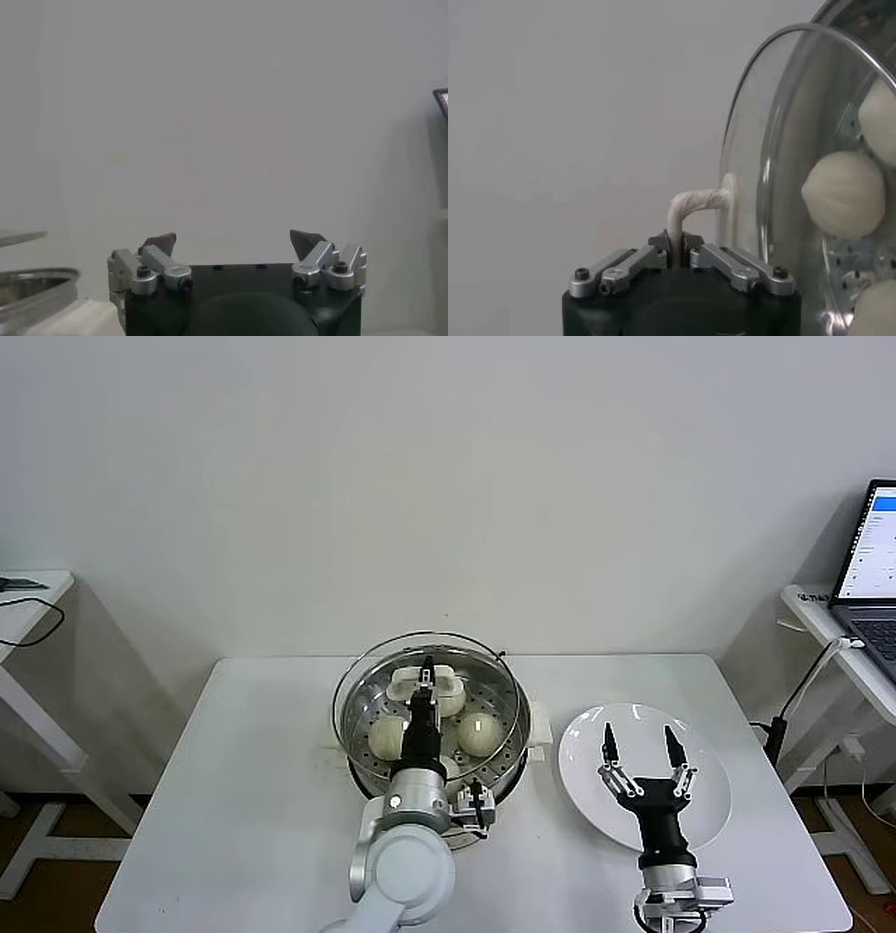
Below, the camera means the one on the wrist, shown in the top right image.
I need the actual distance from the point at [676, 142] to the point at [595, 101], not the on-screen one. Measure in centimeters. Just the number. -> 14.1
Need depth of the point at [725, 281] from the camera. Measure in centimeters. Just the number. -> 16.3
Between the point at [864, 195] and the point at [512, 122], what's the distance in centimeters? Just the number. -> 45.2
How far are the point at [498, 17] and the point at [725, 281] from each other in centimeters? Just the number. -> 49.0
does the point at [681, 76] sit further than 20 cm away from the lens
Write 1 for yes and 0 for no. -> 1
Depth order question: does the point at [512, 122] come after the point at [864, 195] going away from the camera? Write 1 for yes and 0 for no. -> 1
